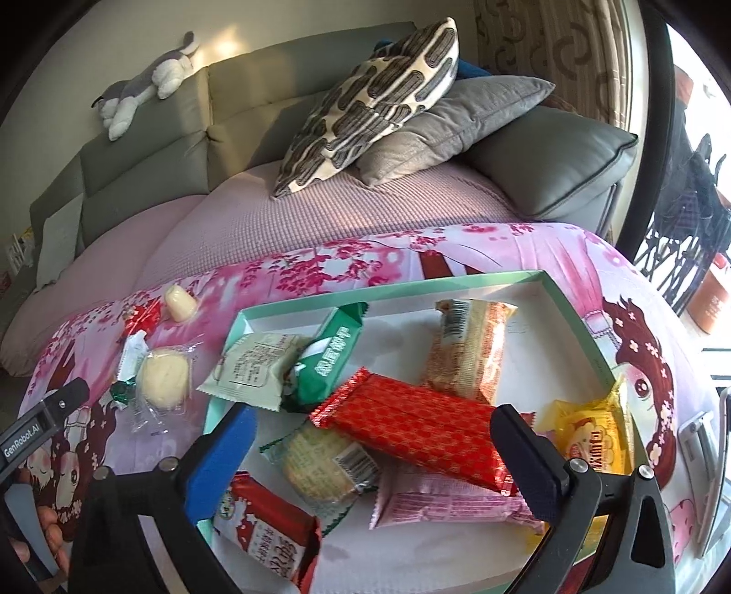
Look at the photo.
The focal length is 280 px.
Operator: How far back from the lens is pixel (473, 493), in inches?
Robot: approximately 4.5 inches
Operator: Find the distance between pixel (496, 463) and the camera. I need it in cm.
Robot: approximately 11.2 centimeters
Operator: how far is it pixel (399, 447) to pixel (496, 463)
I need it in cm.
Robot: approximately 5.0 centimeters
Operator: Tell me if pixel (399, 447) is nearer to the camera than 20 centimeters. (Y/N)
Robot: Y
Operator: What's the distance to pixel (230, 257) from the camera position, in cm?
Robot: approximately 37.3 centimeters
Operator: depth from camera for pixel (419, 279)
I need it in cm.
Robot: approximately 27.7 centimeters
